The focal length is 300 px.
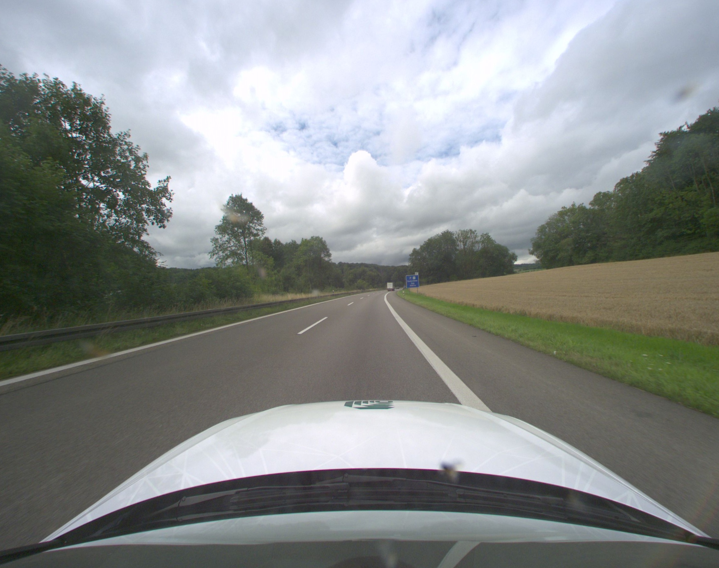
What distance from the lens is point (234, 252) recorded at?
176 ft

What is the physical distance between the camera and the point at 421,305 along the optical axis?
2525 centimetres

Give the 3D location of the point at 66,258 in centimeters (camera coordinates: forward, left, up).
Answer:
(950, 919, 79)

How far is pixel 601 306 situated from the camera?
17.0 m

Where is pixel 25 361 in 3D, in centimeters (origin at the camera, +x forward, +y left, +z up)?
(616, 680, -156)

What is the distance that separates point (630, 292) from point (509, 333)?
59.4 feet

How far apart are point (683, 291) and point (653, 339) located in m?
13.1

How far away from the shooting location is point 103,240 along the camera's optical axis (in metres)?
10.3

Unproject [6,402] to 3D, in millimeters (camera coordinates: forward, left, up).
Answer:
(4370, 5112, -1690)

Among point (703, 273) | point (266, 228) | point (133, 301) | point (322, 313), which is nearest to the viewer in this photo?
point (133, 301)

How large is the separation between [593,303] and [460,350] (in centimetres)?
1678

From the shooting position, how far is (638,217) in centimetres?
6547

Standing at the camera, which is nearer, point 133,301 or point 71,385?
point 71,385

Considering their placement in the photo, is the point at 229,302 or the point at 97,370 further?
the point at 229,302

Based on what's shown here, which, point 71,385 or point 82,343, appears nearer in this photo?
point 71,385

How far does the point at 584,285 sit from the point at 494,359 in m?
32.1

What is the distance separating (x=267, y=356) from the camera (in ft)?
22.7

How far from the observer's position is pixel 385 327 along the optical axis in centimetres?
1191

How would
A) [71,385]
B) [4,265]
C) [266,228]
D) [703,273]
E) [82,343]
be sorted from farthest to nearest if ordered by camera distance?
[266,228] > [703,273] > [4,265] > [82,343] > [71,385]

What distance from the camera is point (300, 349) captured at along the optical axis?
7.72 meters

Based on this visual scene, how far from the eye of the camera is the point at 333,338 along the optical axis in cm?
931

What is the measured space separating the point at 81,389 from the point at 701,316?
18983mm

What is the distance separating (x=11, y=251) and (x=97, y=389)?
638cm
